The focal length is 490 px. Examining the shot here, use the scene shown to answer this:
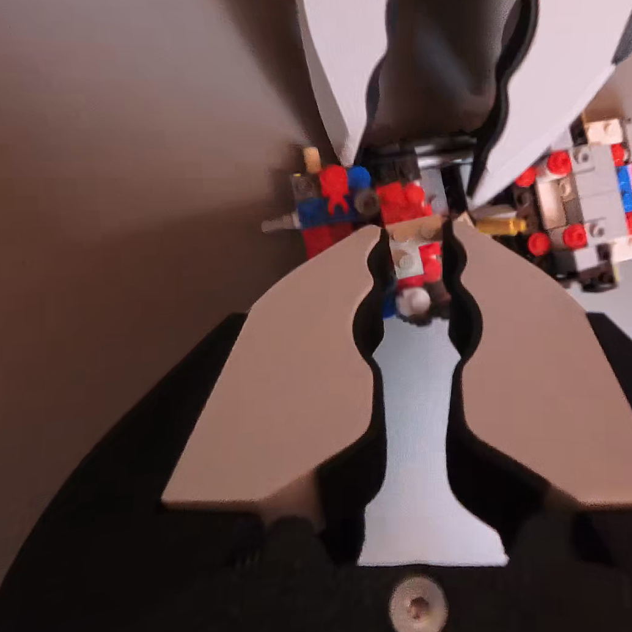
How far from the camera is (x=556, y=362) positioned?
7.8cm

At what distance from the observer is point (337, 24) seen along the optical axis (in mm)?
115

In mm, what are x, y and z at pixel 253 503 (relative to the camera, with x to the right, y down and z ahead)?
(-7, 23, 69)

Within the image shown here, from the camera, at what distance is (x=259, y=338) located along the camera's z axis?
0.094m

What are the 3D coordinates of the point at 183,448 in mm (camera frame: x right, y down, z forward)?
(-17, 18, 78)

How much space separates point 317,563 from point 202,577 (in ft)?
0.042

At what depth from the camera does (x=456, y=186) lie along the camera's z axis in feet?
0.504

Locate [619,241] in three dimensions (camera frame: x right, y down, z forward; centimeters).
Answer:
(10.3, -2.5, 14.8)

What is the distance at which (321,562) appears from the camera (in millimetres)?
61

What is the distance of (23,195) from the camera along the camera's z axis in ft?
0.521

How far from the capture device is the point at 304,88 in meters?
0.159

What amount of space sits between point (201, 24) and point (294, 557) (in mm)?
154

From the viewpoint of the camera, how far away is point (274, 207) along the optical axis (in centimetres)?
16.3

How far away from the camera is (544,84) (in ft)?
0.362
